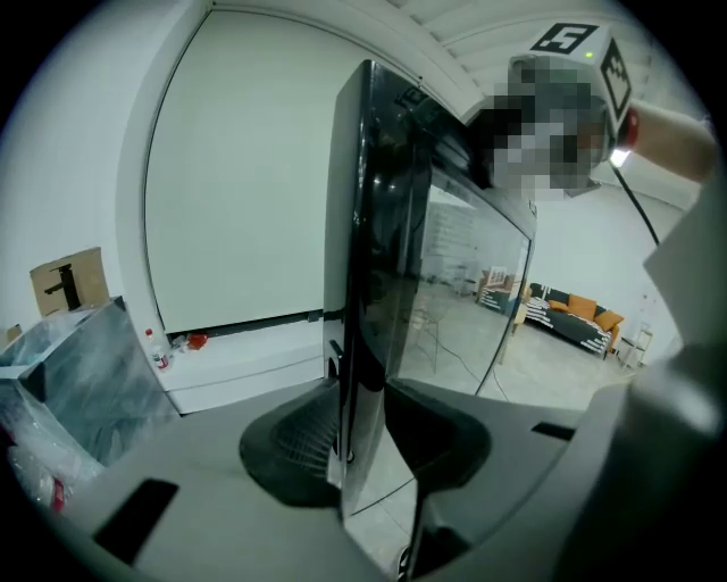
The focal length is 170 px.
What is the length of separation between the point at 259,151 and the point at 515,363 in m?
2.596

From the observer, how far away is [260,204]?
739 mm

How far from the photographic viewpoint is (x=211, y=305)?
0.739 meters

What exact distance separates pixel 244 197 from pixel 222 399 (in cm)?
108.2

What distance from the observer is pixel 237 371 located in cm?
73.9

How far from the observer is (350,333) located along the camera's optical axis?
89 mm

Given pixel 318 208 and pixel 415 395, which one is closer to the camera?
pixel 415 395

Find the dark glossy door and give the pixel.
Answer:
(370, 284)

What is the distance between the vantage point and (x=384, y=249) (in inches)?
3.18

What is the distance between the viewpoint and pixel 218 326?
879 millimetres

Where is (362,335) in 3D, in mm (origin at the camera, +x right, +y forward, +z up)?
(1, 90, -23)

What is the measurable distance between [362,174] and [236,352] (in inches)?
42.77

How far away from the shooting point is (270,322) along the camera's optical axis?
1061 mm

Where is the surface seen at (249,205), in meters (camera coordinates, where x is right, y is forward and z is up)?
(-0.557, 0.709, 0.435)

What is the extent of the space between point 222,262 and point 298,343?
0.613 meters

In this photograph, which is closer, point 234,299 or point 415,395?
point 415,395

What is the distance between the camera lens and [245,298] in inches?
33.08

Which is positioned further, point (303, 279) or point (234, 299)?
point (303, 279)
